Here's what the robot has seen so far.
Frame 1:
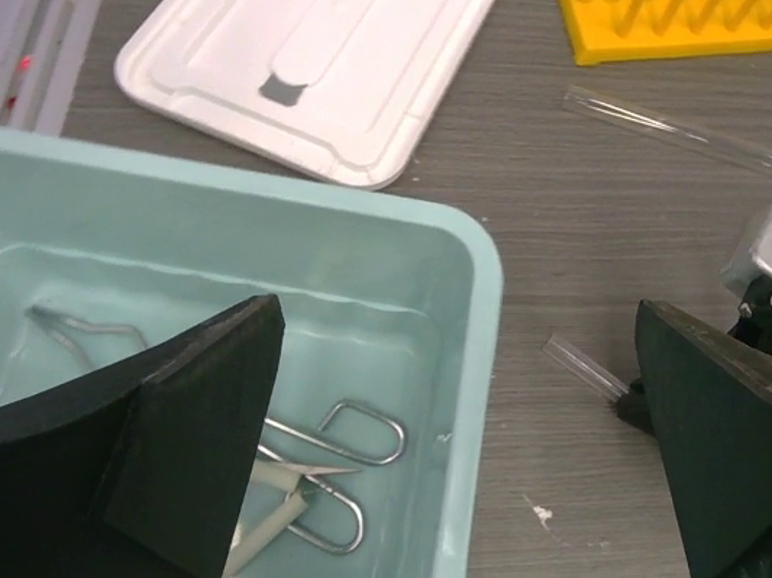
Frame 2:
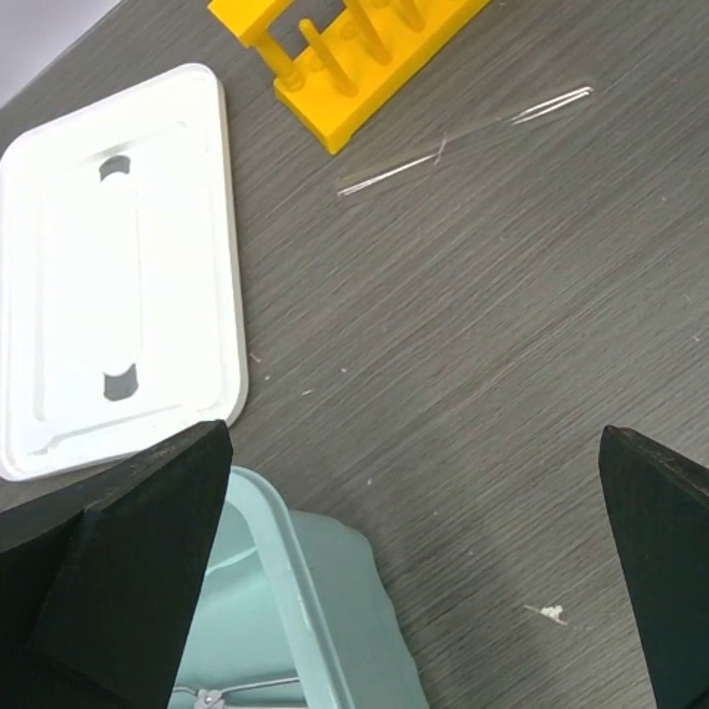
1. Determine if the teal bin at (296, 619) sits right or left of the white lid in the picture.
Right
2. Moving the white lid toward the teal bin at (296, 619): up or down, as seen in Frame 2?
Down
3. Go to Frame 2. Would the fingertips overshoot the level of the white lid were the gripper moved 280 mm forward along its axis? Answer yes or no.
Yes
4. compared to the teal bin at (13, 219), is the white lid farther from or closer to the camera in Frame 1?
Farther
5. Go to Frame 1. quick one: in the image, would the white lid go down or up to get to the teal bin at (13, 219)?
Down
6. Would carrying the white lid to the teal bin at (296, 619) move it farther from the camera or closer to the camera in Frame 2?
Closer
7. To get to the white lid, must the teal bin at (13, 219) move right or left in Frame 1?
Right
